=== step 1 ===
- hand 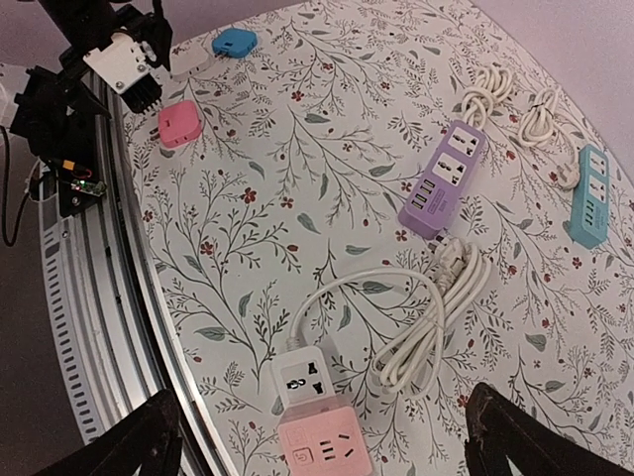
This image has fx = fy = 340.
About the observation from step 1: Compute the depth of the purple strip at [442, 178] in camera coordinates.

about 36 centimeters

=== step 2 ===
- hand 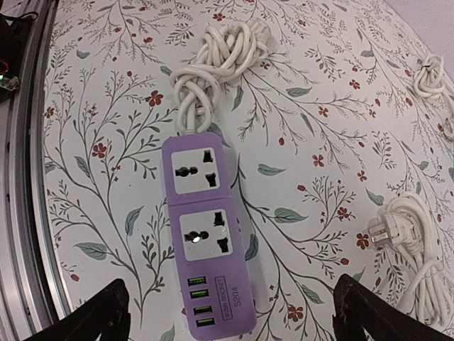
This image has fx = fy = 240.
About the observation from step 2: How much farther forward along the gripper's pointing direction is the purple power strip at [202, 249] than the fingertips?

about 6 centimeters

